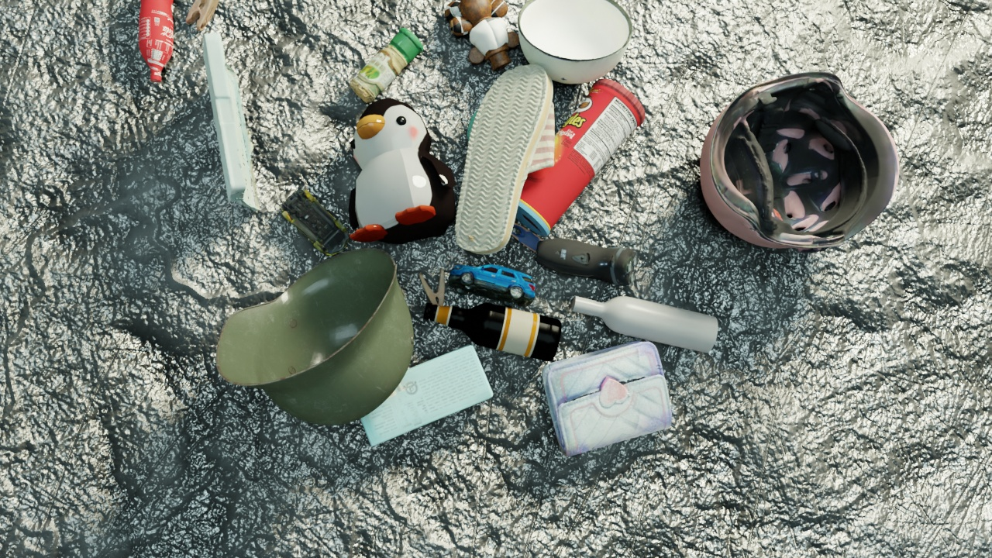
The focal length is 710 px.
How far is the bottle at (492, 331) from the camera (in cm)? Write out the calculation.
Endpoints: (423, 310), (560, 340)
True size: about 18.7 cm
Size in the image = sqrt((560 - 423)^2 + (340 - 310)^2) = 140 px
Depth = focal length * true size / size in the image = 710 * 18.7 / 140 = 94.8 cm
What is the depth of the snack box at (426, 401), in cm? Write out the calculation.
Endpoints: (361, 421), (484, 370)
True size: about 17.7 cm
Size in the image = sqrt((484 - 361)^2 + (421 - 370)^2) = 133 px
Depth = focal length * true size / size in the image = 710 * 17.7 / 133 = 94.5 cm
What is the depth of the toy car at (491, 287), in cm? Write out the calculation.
Endpoints: (449, 270), (536, 292)
True size: about 12.1 cm
Size in the image = sqrt((536 - 449)^2 + (292 - 270)^2) = 90 px
Depth = focal length * true size / size in the image = 710 * 12.1 / 90 = 95.5 cm
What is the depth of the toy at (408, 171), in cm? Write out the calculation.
Endpoints: (397, 100), (397, 243)
True size: about 19.0 cm
Size in the image = 243 - 100 = 143 px
Depth = focal length * true size / size in the image = 710 * 19.0 / 143 = 94.3 cm
